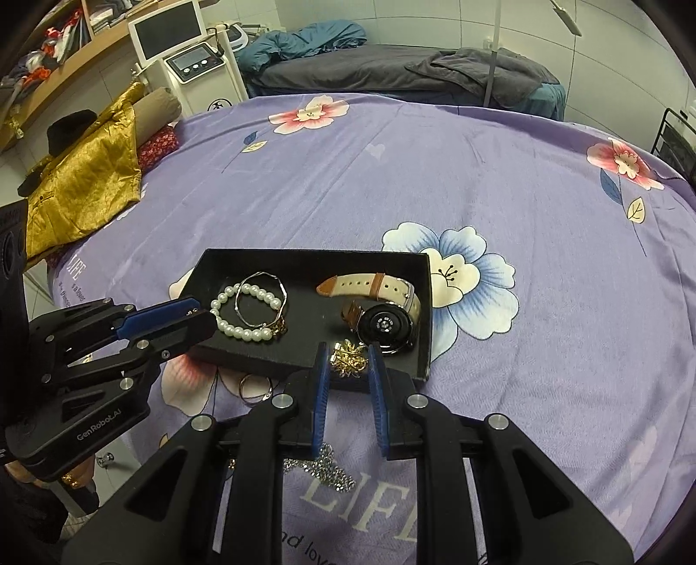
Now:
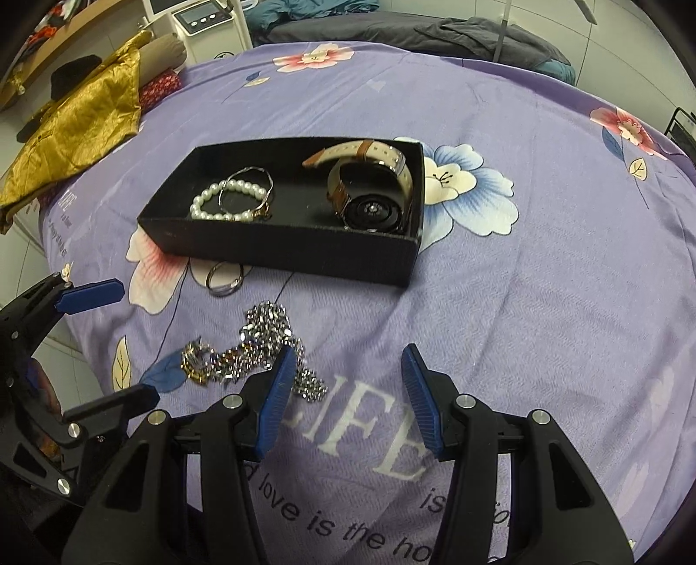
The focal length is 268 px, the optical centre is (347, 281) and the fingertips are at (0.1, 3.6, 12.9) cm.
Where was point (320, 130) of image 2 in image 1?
[326, 217]
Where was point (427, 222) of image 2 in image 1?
[435, 330]
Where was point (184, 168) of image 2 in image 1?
[198, 274]
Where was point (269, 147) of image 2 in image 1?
[279, 254]
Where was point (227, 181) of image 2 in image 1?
[241, 285]
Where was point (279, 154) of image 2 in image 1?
[289, 258]
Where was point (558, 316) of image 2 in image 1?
[548, 406]
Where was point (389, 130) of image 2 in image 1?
[394, 212]
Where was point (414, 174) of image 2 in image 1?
[421, 288]
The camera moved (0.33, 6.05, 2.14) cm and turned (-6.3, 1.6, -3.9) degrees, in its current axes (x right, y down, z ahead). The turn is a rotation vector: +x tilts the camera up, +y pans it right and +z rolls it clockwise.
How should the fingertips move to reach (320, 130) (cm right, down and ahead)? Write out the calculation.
In image 1: (326, 217)
Lens distortion: too large to triangulate
Depth ≈ 25.8 cm
Right of the camera ≈ -2.9 cm
Down from the camera ≈ -16.5 cm
From the fingertips = (right, down, depth) - fingertips = (-2.9, -16.5, 25.8) - (0.1, 3.6, 12.9) = (-3.0, -20.1, 12.9) cm
Between the fingers? no
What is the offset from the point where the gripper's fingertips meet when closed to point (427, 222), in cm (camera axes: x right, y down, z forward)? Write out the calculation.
In image 1: (435, 330)
Lens distortion: too large to triangulate
Depth ≈ 17.3 cm
Right of the camera ≈ 5.5 cm
Down from the camera ≈ -4.0 cm
From the fingertips = (right, down, depth) - fingertips = (5.5, -4.0, 17.3) - (0.1, 3.6, 12.9) = (5.4, -7.6, 4.4) cm
Between the fingers? no
